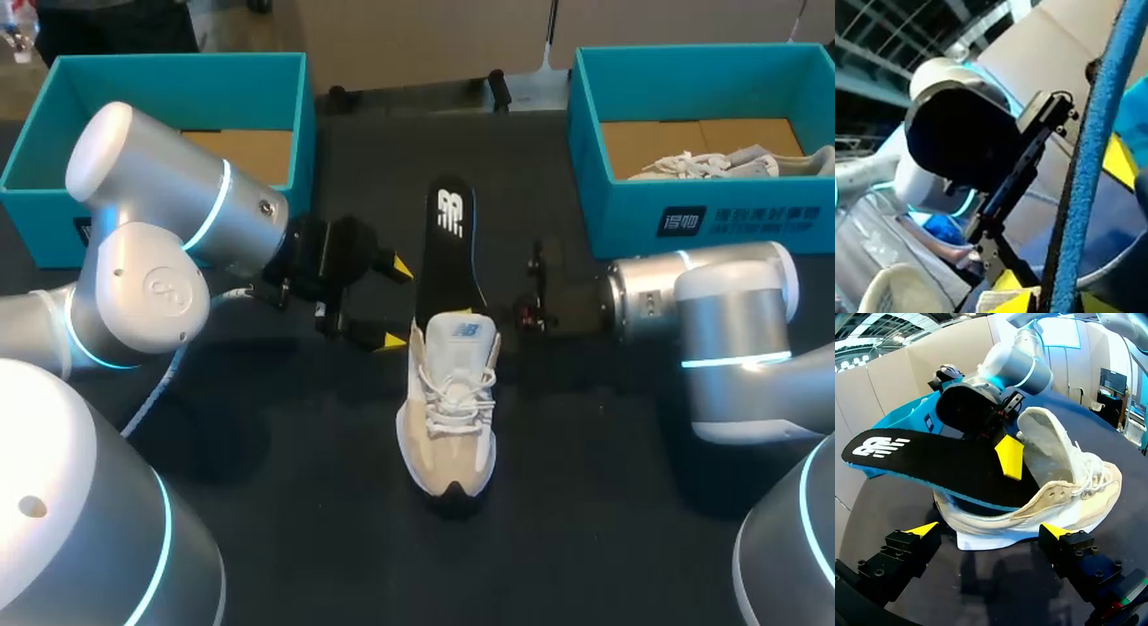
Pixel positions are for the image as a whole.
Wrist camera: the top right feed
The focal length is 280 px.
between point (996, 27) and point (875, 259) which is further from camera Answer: Point (996, 27)
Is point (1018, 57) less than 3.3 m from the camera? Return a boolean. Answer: True
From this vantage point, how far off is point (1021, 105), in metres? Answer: 2.01 m
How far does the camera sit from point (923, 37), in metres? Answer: 5.45 m
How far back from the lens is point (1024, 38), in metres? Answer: 1.99 m
